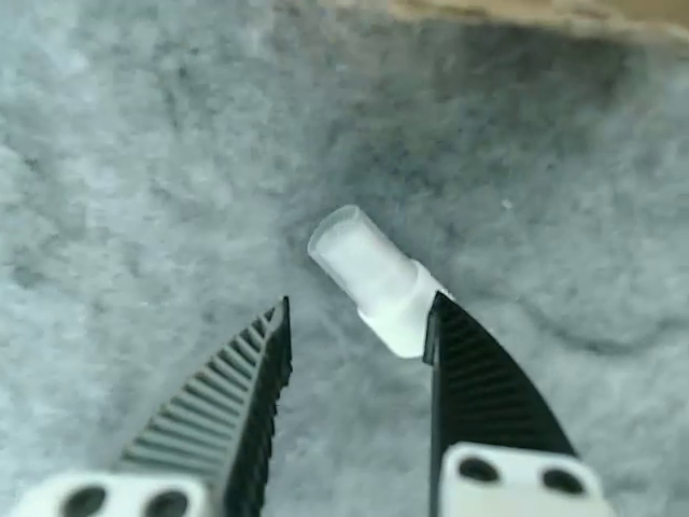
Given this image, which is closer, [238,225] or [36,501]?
[36,501]

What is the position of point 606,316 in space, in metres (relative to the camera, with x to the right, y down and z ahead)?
(0.084, 0.016, 0.154)

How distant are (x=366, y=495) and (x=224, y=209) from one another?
12.1cm

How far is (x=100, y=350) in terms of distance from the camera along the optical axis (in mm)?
162

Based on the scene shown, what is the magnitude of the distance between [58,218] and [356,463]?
130mm

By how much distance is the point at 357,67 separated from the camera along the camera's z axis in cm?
12.7

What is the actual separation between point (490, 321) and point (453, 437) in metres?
0.076

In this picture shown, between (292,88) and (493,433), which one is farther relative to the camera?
(292,88)

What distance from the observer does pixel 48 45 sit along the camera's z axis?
0.125 m

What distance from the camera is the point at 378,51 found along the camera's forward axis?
12.6cm

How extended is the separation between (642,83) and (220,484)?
13.7 centimetres

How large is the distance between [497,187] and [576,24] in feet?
0.145

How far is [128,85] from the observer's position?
129 millimetres

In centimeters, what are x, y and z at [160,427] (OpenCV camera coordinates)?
(-3.3, 3.0, 8.9)

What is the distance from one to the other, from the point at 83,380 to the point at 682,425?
0.207m

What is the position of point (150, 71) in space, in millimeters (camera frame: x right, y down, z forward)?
(-50, -50, 128)

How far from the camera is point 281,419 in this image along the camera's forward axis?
172 mm

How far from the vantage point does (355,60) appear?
0.415 ft

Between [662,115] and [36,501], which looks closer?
[36,501]

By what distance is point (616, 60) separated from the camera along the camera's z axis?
125 millimetres

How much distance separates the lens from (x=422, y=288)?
140 millimetres

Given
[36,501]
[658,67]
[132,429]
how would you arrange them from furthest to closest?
[132,429] > [658,67] > [36,501]

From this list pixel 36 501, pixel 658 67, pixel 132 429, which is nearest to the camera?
pixel 36 501
